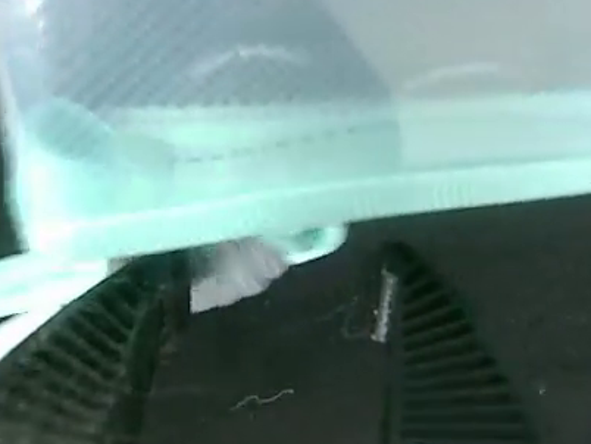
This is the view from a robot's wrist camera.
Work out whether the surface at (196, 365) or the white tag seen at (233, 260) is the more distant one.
The surface at (196, 365) is further.
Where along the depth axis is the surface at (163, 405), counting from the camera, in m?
I'd estimate 0.190 meters.
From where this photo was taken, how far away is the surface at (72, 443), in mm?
Maybe 86 millimeters.
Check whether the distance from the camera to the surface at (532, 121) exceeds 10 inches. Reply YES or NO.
NO.
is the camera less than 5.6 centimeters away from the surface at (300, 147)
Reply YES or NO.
NO.
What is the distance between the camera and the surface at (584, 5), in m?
0.114 meters from the camera.
